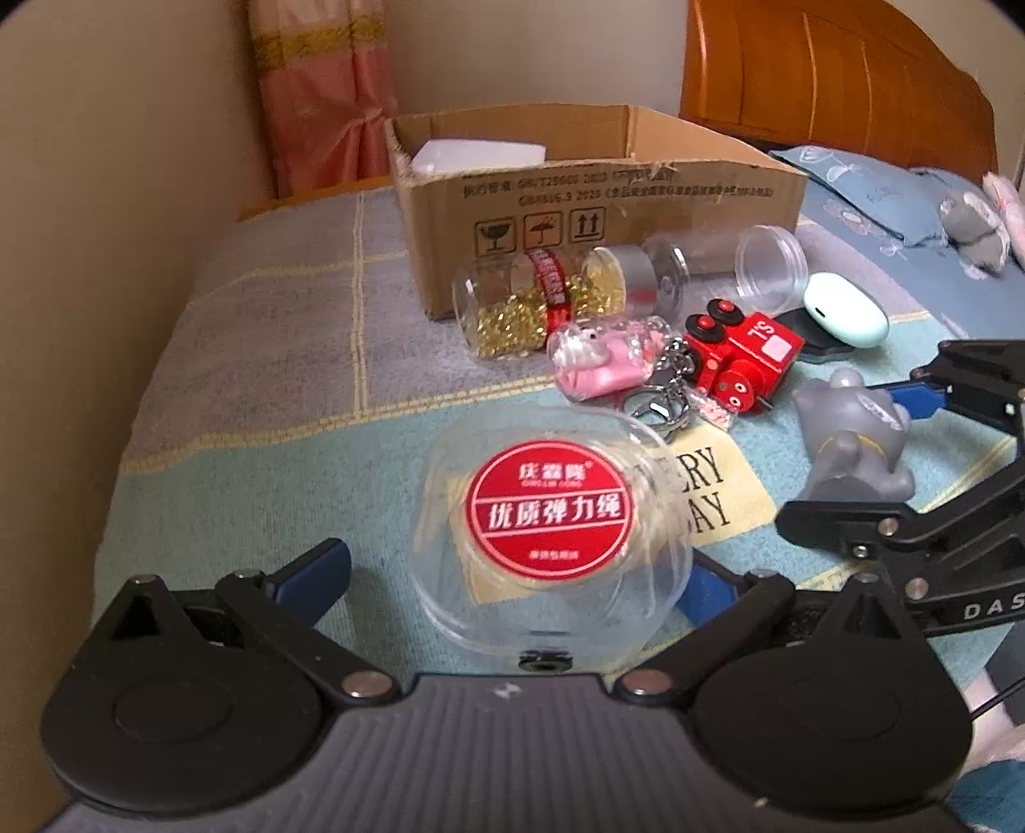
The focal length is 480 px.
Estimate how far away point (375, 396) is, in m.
0.206
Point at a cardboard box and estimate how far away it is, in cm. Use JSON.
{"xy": [624, 175], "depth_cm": 20.5}
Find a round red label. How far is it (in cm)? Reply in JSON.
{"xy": [549, 510], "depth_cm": 11.7}
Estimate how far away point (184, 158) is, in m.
0.359
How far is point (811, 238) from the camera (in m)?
0.338
